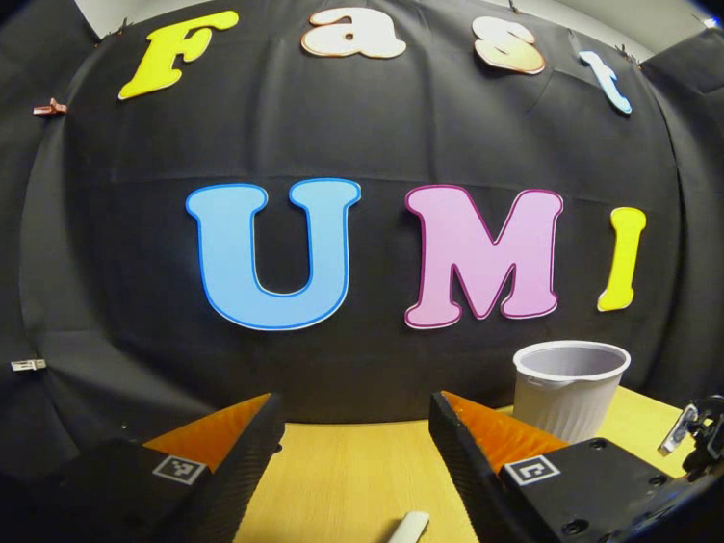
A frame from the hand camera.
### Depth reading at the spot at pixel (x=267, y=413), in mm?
114 mm

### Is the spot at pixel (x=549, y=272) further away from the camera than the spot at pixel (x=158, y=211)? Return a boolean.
True

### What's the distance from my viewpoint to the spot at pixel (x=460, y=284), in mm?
543 mm

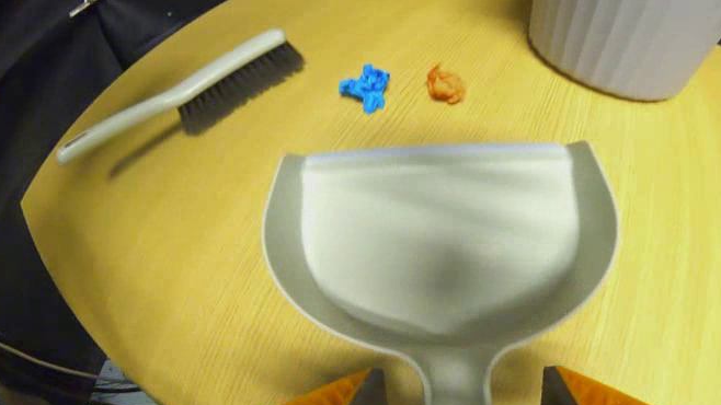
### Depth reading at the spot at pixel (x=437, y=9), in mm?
395 mm

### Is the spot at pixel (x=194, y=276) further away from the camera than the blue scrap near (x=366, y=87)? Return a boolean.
False

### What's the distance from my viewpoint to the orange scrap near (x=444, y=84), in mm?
276 mm

